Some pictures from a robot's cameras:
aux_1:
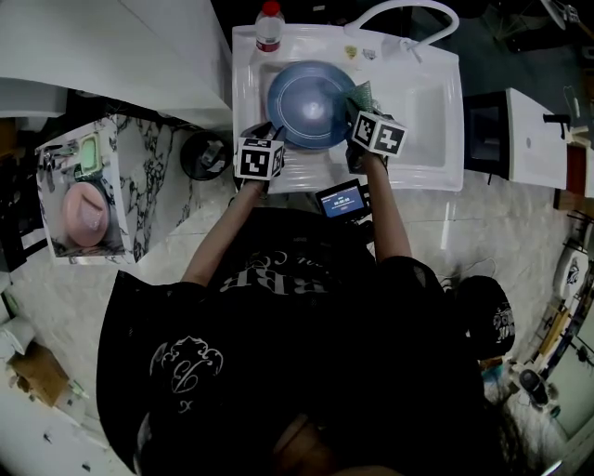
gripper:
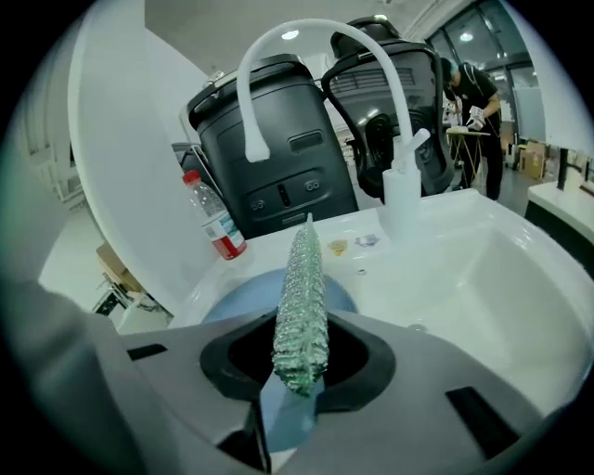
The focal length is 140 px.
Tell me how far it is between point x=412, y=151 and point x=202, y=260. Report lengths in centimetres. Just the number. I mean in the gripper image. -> 51
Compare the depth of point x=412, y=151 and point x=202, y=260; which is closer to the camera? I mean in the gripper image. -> point x=412, y=151
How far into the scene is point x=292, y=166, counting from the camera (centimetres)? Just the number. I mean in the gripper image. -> 48
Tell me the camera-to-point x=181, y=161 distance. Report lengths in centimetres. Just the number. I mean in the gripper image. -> 56
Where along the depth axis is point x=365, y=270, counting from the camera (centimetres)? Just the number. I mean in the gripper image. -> 20
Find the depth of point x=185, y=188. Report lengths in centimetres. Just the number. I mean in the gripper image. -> 33
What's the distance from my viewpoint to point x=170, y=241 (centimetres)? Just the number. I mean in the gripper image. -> 27
